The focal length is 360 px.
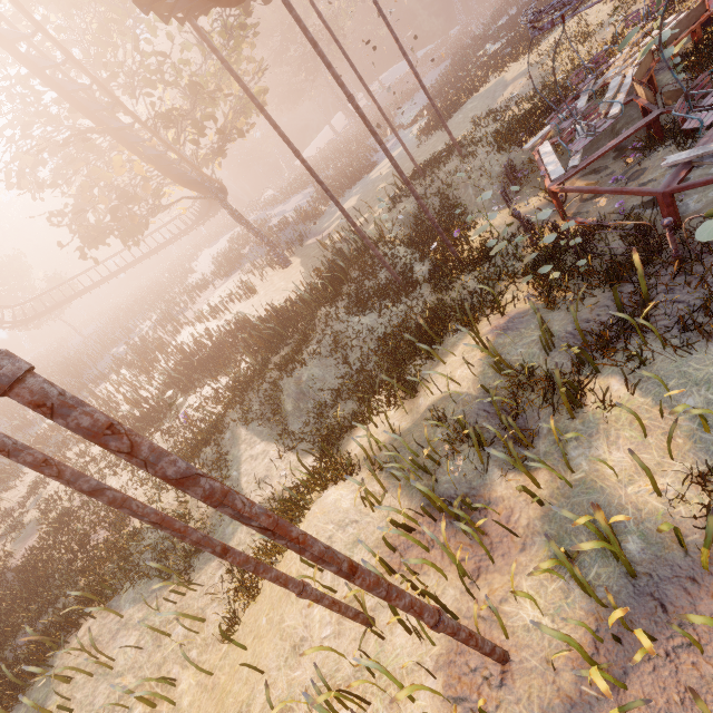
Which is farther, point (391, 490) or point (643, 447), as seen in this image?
point (391, 490)

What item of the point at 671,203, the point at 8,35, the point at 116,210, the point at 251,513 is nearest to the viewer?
the point at 251,513

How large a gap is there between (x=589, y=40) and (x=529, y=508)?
841 inches

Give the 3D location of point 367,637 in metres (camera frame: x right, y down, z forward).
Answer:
(0.16, 4.25, 5.38)

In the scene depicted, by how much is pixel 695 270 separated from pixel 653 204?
2.15 metres

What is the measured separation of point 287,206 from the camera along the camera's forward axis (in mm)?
41562

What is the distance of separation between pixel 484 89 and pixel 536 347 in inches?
916

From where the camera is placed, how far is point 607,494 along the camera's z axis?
4.86m

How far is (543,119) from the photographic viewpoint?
1384cm

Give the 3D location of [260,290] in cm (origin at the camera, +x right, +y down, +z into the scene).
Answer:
(-643, -442, 2378)

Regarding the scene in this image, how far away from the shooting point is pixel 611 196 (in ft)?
29.8

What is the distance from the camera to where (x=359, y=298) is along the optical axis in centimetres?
1309

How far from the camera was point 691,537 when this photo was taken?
13.4ft

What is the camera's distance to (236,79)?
9438 millimetres

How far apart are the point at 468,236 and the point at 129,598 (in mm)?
14632

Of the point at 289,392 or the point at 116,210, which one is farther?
the point at 116,210

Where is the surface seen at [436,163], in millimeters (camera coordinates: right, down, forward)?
(3935, -9548, 17609)

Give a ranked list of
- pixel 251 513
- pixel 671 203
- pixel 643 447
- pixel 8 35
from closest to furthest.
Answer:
pixel 251 513 → pixel 643 447 → pixel 671 203 → pixel 8 35

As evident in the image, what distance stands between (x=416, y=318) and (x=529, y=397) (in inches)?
204

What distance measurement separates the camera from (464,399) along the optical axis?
25.7 feet

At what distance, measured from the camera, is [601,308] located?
702 cm

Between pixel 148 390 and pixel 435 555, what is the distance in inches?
742

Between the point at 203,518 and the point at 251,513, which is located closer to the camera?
the point at 251,513
